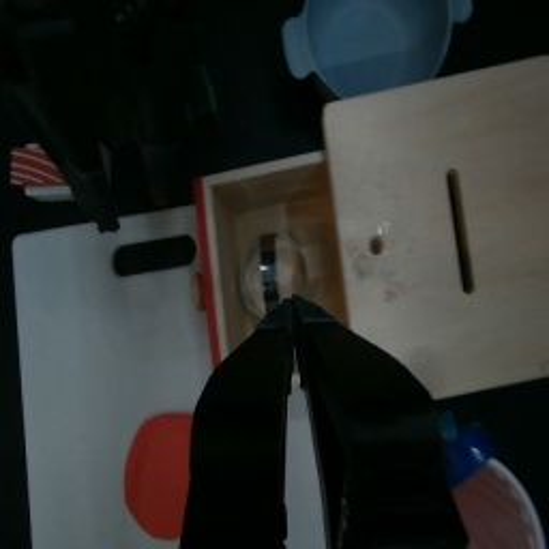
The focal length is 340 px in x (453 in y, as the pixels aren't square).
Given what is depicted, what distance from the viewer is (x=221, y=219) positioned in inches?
9.56

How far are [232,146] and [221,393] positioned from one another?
0.861ft

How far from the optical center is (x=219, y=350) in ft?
0.692

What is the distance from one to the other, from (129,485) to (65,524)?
0.071 metres

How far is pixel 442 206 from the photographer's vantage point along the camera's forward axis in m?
0.203

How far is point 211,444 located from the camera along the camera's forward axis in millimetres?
70

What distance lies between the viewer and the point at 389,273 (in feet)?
0.661

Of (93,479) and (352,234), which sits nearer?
(352,234)

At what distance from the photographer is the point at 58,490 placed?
316 mm

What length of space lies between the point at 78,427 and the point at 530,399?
16.61 inches

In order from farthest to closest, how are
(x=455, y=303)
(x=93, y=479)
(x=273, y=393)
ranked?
(x=93, y=479), (x=455, y=303), (x=273, y=393)

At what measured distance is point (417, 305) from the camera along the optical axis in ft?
0.655

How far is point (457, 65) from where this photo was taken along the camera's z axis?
0.319 metres

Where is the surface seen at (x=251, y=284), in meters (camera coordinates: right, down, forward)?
(-0.015, 0.005, 0.245)

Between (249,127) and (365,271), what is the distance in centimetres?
17.1

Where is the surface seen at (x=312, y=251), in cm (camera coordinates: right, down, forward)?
(3.5, -1.5, 30.0)
